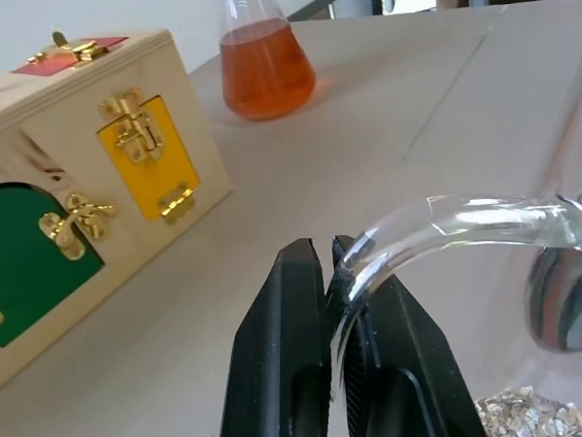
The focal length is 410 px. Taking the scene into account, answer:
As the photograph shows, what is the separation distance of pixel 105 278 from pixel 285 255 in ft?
0.71

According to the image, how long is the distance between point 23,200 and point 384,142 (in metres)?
0.25

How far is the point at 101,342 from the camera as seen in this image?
0.24 metres

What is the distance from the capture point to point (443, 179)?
27.5 cm

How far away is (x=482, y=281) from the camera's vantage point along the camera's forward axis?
20.1 centimetres

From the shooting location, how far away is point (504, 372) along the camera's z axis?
0.16 m

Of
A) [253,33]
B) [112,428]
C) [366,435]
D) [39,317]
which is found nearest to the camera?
[366,435]

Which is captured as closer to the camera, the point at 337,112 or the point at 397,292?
the point at 397,292

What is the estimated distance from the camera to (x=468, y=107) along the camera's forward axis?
338mm

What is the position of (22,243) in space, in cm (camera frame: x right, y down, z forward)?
(-14.6, 1.4, 21.5)

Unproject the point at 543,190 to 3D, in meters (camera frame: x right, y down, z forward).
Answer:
(0.150, -0.017, 0.244)

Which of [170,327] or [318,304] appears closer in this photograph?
[318,304]

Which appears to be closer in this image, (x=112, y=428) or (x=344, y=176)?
(x=112, y=428)

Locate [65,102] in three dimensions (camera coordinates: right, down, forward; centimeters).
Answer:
(-12.0, -6.2, 21.3)

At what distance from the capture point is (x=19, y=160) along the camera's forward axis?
0.20 metres

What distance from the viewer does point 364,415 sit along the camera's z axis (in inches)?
2.61

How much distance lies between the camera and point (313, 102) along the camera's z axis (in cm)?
42.2

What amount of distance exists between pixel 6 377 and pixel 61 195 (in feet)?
0.37

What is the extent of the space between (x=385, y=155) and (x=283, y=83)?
0.14 m

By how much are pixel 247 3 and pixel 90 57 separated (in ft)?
0.60

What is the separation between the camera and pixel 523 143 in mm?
284

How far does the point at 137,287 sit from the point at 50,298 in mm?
52

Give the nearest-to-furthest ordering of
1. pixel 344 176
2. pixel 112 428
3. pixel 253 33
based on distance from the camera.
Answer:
1. pixel 112 428
2. pixel 344 176
3. pixel 253 33
